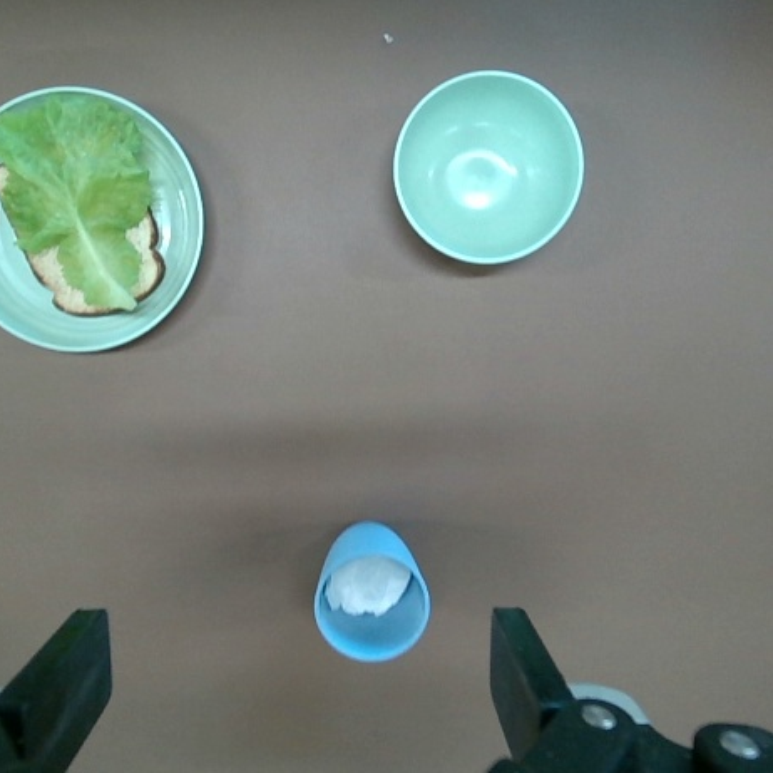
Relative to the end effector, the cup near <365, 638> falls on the right.
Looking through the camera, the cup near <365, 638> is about 18.7 inches away.
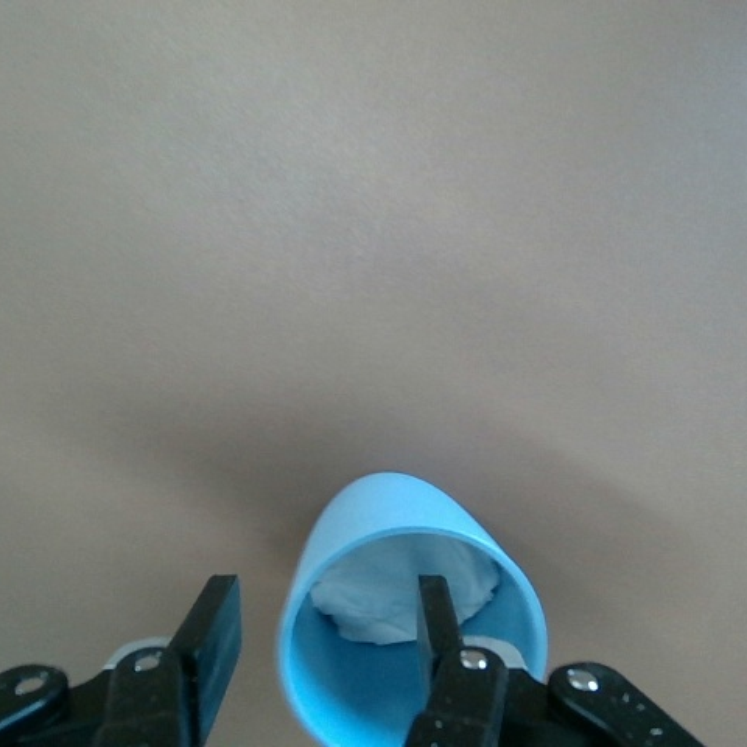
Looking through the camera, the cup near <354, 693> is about 8.6 inches away.
